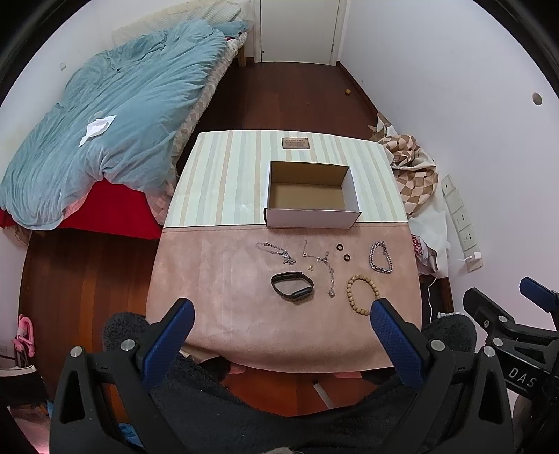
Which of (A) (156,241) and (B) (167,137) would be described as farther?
(A) (156,241)

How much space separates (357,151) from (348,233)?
0.273 m

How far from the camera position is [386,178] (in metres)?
0.515

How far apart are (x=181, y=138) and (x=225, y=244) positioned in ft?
1.418

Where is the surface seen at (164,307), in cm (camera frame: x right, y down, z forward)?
(-22.7, 13.7, 35.8)

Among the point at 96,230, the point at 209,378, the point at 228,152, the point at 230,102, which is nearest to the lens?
the point at 209,378

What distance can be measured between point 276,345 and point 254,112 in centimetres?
146.2

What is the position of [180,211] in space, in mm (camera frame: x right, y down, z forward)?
(-229, -58, 448)

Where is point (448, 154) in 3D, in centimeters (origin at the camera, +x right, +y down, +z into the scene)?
(77.4, -38.0, 71.6)

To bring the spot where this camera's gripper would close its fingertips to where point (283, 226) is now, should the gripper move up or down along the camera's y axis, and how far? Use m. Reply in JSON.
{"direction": "up", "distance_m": 0.057}

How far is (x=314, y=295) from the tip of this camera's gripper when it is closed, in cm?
27.0

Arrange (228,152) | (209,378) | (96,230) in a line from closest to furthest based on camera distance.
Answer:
(209,378), (228,152), (96,230)

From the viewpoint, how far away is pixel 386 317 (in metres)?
0.091

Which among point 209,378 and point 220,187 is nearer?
point 209,378

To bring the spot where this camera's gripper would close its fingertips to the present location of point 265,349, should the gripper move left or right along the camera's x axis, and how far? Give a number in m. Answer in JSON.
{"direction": "left", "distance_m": 0.028}

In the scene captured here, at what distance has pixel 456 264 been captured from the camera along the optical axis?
712 mm

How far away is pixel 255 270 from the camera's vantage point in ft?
1.312

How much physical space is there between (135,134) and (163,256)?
311 millimetres

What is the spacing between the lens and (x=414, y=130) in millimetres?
929

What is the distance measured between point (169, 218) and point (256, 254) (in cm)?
22.1

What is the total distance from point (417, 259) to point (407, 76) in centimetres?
106.4

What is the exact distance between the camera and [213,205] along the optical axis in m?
0.457

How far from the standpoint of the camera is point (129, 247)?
0.877 meters

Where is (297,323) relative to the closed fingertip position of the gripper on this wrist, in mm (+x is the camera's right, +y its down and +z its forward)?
(29, 119, 229)

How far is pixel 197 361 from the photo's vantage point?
0.341m

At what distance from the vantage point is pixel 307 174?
0.458m

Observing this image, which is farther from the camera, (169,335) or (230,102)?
(230,102)
